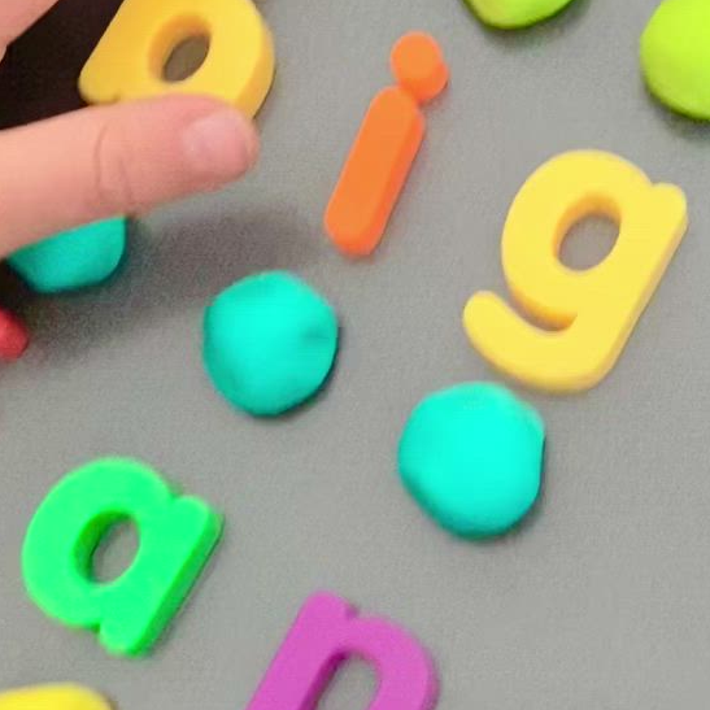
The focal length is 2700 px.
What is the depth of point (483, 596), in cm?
41.3
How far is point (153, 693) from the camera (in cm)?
41.0
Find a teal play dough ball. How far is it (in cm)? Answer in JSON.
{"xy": [473, 458], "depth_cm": 40.5}
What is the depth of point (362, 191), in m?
0.42
